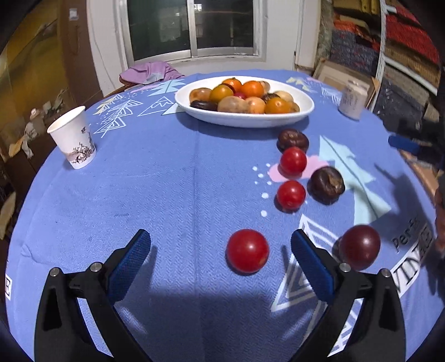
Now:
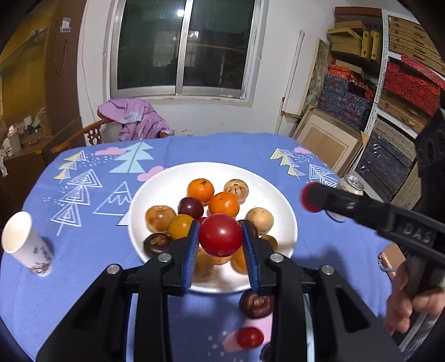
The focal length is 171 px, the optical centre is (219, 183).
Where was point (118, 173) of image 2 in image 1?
[156, 94]
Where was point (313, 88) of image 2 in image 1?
[322, 42]
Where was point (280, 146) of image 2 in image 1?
[294, 76]
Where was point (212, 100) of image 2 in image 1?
[227, 58]
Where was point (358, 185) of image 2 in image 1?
[361, 86]
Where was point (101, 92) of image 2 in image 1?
[120, 65]
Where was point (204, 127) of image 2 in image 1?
hidden
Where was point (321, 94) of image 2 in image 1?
[330, 47]
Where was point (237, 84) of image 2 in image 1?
[249, 43]
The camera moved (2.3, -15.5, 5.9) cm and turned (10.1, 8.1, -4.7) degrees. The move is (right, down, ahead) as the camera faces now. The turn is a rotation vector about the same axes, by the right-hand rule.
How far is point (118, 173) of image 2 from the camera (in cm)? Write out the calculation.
Same point in image 1: (156, 94)
Lens distortion: too large to triangulate
Estimated depth ≈ 33.5 cm
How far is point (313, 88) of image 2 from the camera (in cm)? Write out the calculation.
Same point in image 1: (322, 42)
Lens distortion: too large to triangulate
Estimated depth ≈ 122.3 cm
